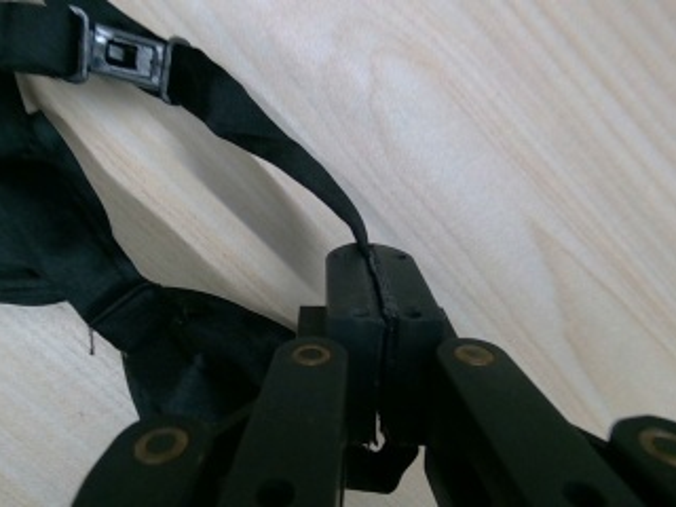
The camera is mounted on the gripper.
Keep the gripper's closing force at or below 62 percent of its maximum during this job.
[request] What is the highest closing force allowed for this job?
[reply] 62 percent of maximum
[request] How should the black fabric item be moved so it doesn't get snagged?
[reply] Lift it slowly and gently
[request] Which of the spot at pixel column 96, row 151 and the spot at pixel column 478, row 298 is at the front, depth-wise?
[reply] spot at pixel column 96, row 151
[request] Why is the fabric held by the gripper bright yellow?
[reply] It isn't yellow; the fabric is black.
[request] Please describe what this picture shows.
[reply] A dark gripper pinches a thin band of a black fabric item with a small buckle, above a pale wood-grain surface.
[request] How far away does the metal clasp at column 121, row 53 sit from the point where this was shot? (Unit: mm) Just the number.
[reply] 90
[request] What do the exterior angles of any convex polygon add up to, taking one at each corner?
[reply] They always add up to 360 degrees.
